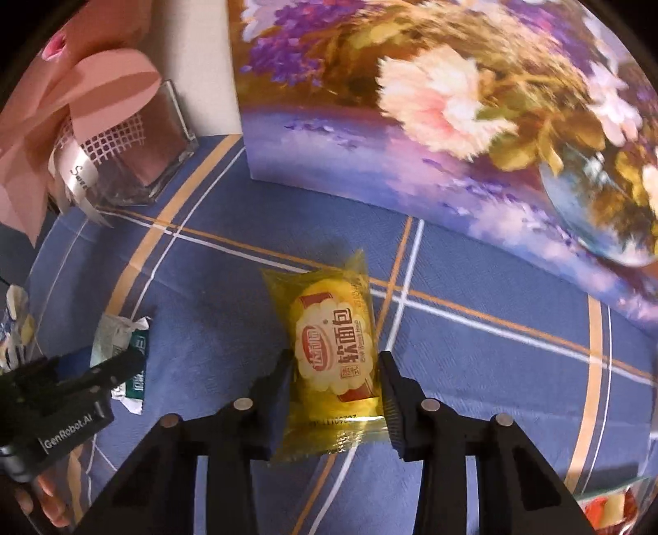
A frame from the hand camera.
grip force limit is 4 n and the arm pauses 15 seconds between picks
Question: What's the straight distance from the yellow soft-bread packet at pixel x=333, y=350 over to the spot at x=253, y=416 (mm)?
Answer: 46

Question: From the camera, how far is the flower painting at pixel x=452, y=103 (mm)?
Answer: 107

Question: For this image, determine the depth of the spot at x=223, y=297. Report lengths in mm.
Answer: 171

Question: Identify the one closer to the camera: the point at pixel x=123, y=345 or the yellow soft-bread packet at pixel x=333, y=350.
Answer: yellow soft-bread packet

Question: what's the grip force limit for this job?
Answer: the grip force limit is 4 n.

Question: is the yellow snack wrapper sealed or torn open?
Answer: it looks sealed

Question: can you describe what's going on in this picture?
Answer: a black two-fingered gripper is positioned around a yellow wrapped snack on a blue cloth with white and tan lines. a painting of flowers sits at the top right, and there's something pink with a clear container at the top left. a small white and green packet lies off to the left.

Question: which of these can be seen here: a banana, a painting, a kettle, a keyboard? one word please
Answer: painting

